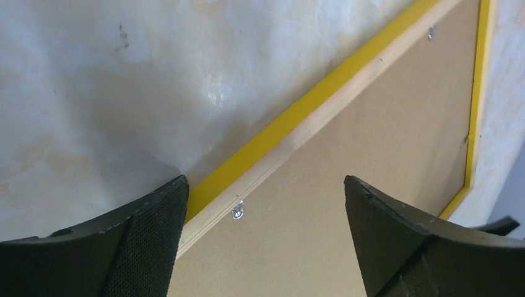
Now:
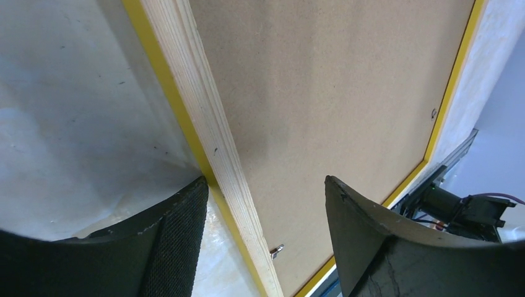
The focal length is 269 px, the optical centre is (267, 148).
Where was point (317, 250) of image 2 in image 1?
out of view
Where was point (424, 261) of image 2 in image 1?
on the gripper
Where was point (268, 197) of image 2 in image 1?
out of view
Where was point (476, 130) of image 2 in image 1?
hidden
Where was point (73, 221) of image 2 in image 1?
out of view
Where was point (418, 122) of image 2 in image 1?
hidden
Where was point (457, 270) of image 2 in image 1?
on the gripper
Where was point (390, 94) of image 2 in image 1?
hidden
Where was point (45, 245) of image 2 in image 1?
on the gripper
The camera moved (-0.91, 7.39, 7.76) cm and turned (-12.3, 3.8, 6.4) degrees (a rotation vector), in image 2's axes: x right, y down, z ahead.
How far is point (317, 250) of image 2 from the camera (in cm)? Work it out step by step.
In image 1: out of view, so can't triangulate
Depth by eye ≈ 31.3 cm
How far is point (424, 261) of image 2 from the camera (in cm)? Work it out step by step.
In image 1: it moves with the camera, so can't triangulate
Depth by eye ≈ 5.6 cm
